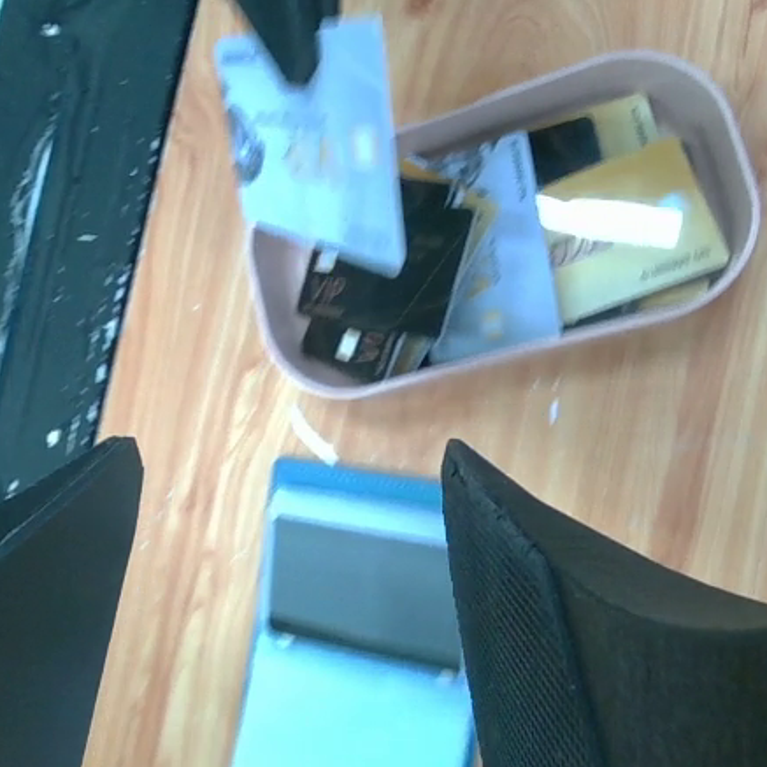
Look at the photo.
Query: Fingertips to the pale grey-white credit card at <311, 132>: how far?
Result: 8.3 cm
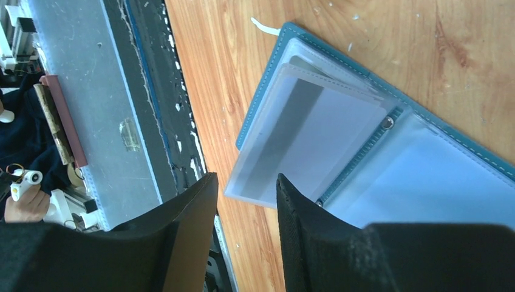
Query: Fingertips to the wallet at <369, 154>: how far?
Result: 6.8 cm
